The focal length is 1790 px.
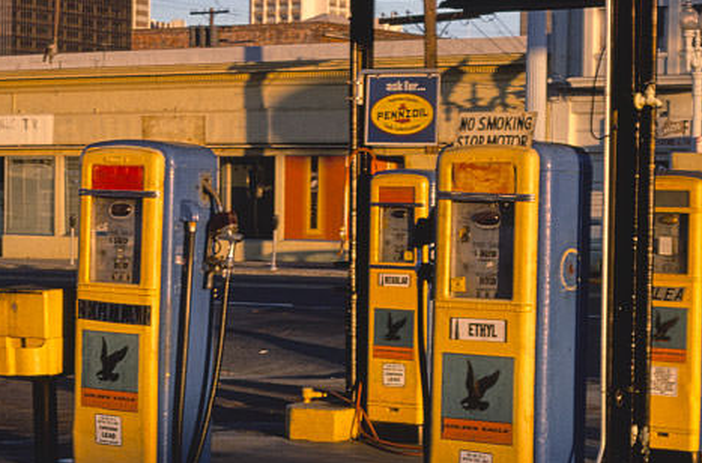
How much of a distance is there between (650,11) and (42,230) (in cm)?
4949

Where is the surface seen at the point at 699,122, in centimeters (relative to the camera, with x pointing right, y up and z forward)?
(742, 233, 3779)

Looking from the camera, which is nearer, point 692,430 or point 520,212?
point 520,212

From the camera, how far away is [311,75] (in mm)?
50656

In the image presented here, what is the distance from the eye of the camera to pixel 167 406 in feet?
28.1

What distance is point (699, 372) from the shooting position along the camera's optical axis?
11998 millimetres

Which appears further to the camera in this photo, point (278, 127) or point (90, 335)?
point (278, 127)

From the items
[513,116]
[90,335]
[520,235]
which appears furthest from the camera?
[513,116]

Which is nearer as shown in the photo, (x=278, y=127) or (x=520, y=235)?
(x=520, y=235)

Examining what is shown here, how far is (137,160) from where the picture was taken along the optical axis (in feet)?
28.0

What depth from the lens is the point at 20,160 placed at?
56119 mm

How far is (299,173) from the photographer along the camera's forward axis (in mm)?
51616

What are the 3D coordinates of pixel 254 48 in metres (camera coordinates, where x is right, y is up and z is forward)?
(-2.76, 5.26, 52.18)

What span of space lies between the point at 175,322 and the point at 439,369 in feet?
4.86

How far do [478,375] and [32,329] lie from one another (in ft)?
7.67

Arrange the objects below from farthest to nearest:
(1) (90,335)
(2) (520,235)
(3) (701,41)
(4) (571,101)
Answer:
1. (4) (571,101)
2. (3) (701,41)
3. (1) (90,335)
4. (2) (520,235)

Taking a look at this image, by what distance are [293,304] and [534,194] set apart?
22.2 metres

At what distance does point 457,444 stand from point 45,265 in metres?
43.3

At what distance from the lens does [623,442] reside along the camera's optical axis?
23.2 feet

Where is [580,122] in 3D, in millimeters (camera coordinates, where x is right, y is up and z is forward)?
(6251, 2969, 48489)

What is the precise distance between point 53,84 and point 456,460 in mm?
48605

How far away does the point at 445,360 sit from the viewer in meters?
7.76

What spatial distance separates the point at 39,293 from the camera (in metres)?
8.75
